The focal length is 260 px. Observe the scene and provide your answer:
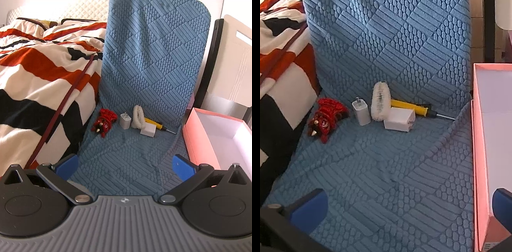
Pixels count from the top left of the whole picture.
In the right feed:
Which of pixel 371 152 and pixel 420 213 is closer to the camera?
pixel 420 213

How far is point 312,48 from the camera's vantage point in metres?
0.632

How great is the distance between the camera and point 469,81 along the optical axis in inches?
21.33

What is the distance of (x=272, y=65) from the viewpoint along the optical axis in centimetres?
53.9

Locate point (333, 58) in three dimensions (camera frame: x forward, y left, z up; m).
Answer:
(0.593, 0.128, 0.163)

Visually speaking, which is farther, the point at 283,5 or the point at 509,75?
the point at 283,5

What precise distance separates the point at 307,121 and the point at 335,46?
0.620 feet

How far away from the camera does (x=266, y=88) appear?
504 millimetres

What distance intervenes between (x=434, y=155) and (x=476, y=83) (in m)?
0.158

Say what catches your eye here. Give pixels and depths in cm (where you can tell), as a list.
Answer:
- pink box (479,158)
- blue mat (378,179): 46.4 cm

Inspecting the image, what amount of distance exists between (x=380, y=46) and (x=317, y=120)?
215mm

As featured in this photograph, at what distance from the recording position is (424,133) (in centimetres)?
53.9

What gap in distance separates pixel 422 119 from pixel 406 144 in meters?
0.082

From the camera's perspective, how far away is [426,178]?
445 mm

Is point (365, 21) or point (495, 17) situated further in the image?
point (365, 21)

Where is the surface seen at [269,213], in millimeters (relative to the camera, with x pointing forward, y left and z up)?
(83, 43, -31)

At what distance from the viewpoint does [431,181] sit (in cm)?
43.7

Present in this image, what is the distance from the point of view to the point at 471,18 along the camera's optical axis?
49.7 cm
